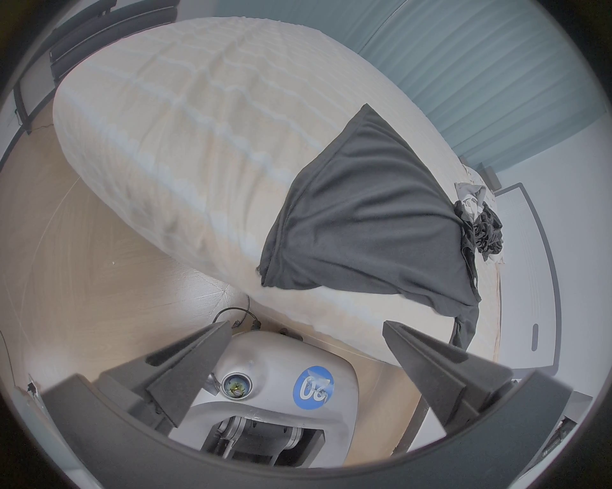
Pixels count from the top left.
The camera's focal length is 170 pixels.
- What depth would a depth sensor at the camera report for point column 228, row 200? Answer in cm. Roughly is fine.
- Approx. 13cm
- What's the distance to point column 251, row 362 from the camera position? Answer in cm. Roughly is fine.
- Approx. 24cm
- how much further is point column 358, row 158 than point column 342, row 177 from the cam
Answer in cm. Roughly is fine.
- Approx. 3cm
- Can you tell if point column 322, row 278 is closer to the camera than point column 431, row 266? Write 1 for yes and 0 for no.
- 1
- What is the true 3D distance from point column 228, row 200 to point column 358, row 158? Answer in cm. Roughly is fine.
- Approx. 18cm
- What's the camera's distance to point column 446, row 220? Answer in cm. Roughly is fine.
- Approx. 33cm
